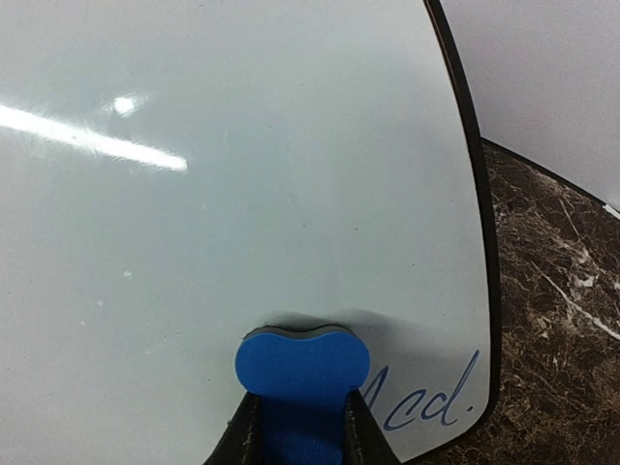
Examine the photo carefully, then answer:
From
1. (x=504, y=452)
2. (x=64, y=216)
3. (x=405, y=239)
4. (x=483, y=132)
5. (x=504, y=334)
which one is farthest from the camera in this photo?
(x=483, y=132)

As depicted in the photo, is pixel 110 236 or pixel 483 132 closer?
pixel 110 236

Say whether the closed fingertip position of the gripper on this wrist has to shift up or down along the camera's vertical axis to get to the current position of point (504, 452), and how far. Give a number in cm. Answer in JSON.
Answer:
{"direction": "down", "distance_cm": 8.7}

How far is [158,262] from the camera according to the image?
91 mm

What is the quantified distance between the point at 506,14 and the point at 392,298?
0.962ft

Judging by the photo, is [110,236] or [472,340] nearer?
[110,236]

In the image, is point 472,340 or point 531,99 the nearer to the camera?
point 472,340

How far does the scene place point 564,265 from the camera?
0.703 feet

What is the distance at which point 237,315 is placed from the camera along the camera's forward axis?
0.321ft

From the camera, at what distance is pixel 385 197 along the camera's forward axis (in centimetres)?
10.2

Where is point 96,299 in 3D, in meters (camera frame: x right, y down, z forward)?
(-0.064, 0.021, 0.089)

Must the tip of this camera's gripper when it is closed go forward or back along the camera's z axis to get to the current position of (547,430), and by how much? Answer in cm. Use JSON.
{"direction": "forward", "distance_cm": 5.7}

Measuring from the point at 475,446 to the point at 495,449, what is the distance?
0.015m

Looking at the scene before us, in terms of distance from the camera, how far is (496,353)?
0.125 meters

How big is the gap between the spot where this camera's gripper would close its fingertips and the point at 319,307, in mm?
30

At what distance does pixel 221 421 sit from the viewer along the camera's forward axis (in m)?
0.101

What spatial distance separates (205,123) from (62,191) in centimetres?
4.9

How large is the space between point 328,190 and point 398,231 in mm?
27

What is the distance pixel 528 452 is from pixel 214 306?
21.5cm

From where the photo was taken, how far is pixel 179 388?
9.7 cm

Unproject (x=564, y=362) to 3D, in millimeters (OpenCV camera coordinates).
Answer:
(188, 93, 173)

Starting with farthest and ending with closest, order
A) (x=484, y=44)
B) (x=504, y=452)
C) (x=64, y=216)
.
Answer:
(x=484, y=44) → (x=504, y=452) → (x=64, y=216)

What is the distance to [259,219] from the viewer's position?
9.6 centimetres

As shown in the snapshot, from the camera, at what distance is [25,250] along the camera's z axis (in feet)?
0.264

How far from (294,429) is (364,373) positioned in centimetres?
2.5

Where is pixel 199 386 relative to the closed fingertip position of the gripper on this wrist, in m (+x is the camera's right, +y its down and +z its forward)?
(-0.034, -0.001, 0.005)

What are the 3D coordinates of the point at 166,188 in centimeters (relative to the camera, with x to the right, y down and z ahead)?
(-3.9, -1.3, 8.9)
